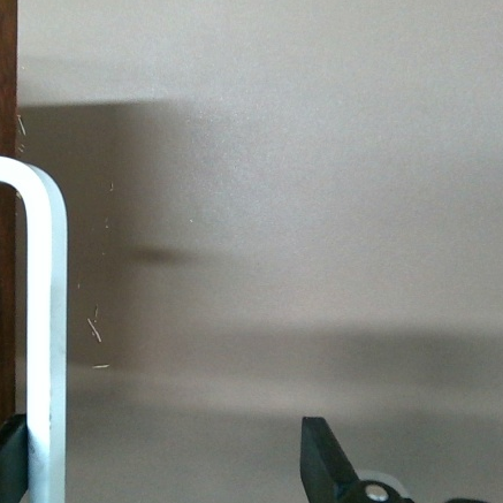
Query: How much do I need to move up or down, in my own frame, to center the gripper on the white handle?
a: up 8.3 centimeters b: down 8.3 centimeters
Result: a
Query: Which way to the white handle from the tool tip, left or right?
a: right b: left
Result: b
